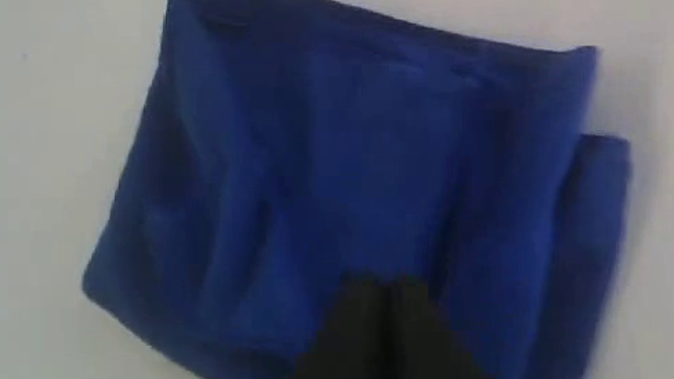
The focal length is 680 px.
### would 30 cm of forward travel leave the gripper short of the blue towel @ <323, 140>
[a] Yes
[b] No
[b]

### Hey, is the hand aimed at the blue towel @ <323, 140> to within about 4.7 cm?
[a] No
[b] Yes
[b]

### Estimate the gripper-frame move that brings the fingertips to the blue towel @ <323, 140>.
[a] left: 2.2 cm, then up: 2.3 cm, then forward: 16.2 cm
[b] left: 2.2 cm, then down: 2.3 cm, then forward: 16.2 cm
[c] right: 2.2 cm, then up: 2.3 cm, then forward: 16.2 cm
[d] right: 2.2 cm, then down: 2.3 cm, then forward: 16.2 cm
[b]

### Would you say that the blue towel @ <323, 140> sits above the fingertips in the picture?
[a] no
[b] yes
[b]

